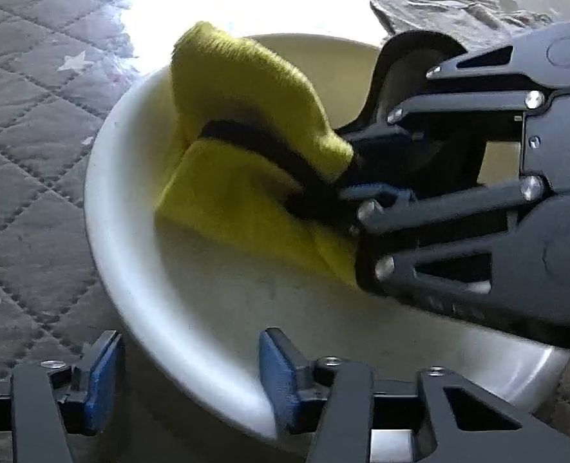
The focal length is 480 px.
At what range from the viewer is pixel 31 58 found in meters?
0.28

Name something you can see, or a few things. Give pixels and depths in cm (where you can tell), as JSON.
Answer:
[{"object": "folded yellow cloth", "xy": [245, 164], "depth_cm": 19.8}, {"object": "white bowl", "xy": [193, 319]}, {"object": "grey rag", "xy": [444, 10], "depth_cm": 44.6}]

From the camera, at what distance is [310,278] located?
211 mm

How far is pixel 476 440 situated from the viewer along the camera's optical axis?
2.86 inches

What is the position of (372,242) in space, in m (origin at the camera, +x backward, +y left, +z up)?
(-0.176, -0.032, -0.004)

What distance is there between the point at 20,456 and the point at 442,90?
201 millimetres

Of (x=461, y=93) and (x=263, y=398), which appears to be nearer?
(x=263, y=398)

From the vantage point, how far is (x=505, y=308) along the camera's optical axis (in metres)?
0.12

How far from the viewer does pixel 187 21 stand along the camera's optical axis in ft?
1.09

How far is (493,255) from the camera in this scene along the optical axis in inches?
5.38

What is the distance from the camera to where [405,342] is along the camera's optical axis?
0.20 metres

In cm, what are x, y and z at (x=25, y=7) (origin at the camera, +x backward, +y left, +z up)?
(-31.9, 20.3, 18.5)

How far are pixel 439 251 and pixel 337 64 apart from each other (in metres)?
0.16

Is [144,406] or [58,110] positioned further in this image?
[58,110]

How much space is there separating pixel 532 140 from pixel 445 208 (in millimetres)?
41

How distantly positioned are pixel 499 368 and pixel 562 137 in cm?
8.9

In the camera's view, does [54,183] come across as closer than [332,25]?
Yes

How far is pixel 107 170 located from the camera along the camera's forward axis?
7.01 inches
